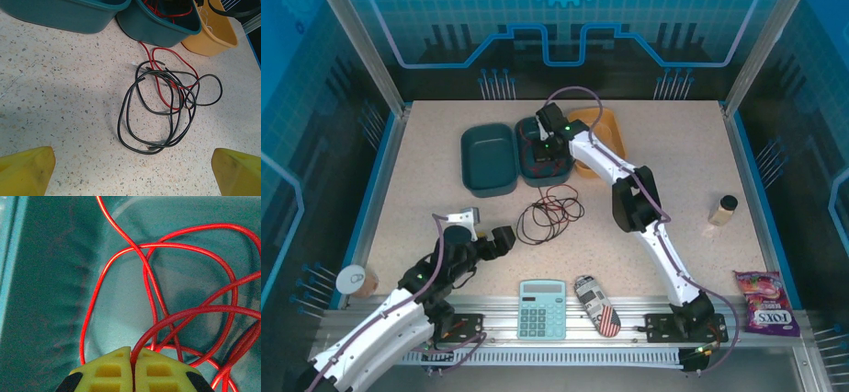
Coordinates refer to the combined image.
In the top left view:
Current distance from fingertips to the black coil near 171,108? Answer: Around 17.8 centimetres to the black coil near 171,108.
